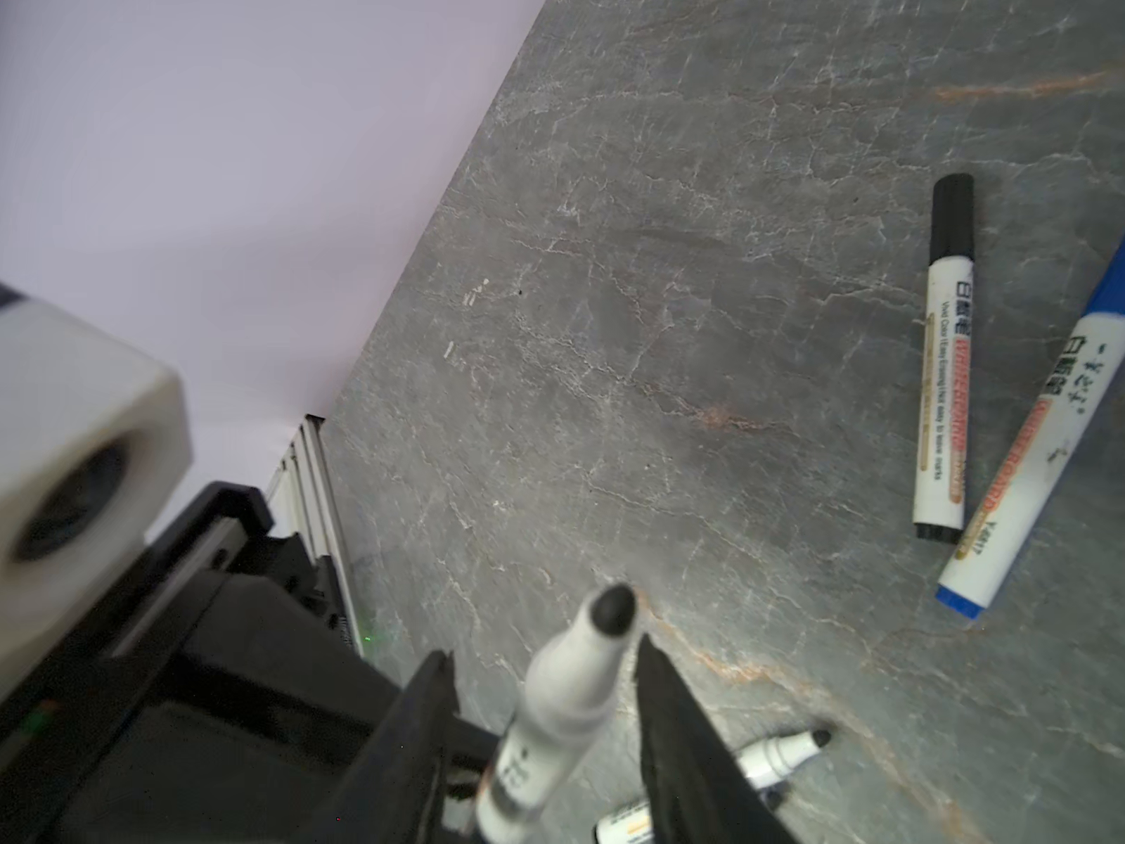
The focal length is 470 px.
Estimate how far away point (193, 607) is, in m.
0.110
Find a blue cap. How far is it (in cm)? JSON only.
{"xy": [952, 599], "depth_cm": 16.5}
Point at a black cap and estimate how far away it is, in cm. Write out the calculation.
Location: (952, 197)
Endpoints: (950, 174), (952, 255)
Size in the image = sqrt((952 - 950)**2 + (255 - 174)**2) = 81 px
Physical size ~ 3.3 cm
Depth = focal length * physical size / size in the image = 470 * 3.3 / 81 = 19.1 cm
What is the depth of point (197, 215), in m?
0.465
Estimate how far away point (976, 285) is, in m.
0.190
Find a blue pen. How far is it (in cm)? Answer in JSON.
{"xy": [1107, 329], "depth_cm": 15.4}
